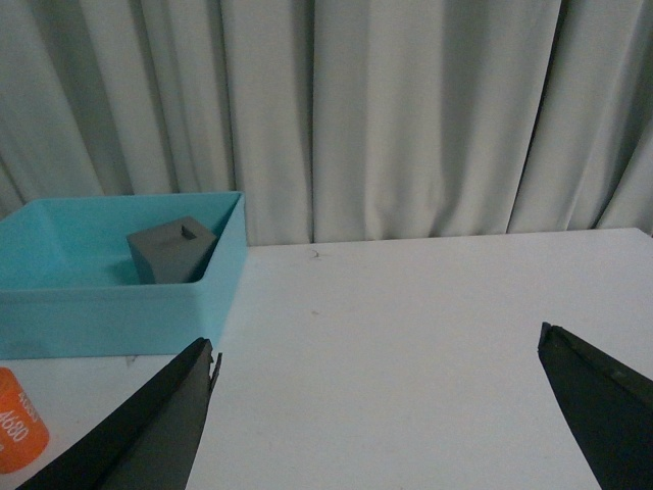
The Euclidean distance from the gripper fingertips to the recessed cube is 439 mm.
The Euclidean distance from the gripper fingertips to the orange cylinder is 378 mm.
